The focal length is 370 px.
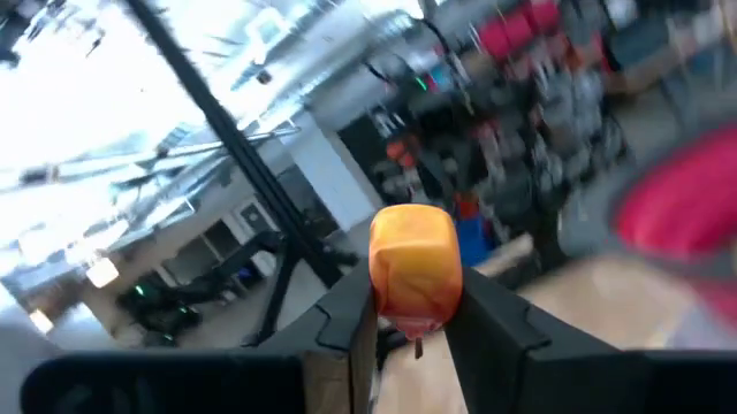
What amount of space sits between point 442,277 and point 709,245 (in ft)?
0.868

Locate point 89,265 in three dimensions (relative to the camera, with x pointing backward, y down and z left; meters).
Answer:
(-3.930, 0.611, 3.007)

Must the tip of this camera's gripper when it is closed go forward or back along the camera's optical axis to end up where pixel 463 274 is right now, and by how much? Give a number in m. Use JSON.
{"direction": "back", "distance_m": 0.019}

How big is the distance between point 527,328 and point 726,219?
27.9cm

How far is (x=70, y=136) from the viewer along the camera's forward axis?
3.291m

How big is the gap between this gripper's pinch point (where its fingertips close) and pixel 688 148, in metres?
0.269

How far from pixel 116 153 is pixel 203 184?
891 millimetres

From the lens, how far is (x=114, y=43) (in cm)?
285.1

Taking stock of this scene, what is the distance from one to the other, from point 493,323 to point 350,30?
4528 mm

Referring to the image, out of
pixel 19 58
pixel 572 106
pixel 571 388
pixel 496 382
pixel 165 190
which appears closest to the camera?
pixel 571 388

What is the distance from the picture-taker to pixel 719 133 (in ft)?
0.835

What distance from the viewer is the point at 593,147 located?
77.69 inches

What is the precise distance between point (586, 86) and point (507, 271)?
5.514 ft

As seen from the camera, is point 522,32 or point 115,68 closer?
point 522,32

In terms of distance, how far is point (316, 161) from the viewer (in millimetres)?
4640

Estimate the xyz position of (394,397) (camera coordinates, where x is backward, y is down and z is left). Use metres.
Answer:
(-0.580, 0.297, -0.038)

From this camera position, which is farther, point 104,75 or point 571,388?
point 104,75

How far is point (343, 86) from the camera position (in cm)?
430.2

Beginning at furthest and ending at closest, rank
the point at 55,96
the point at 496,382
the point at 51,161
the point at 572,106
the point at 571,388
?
the point at 51,161 → the point at 55,96 → the point at 572,106 → the point at 496,382 → the point at 571,388

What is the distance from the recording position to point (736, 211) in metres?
0.245

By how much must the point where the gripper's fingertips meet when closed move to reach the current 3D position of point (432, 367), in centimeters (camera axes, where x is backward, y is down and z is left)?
(-47.9, 23.5, -8.8)

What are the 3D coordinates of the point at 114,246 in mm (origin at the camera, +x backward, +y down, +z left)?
(-4135, 435, 2873)

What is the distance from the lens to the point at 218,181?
4297 mm

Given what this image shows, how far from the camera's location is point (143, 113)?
3.649m

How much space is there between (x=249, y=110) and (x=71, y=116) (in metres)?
1.681

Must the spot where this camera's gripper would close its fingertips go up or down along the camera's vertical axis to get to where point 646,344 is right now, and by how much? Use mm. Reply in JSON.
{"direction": "down", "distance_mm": 127}

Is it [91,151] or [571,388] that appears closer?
[571,388]
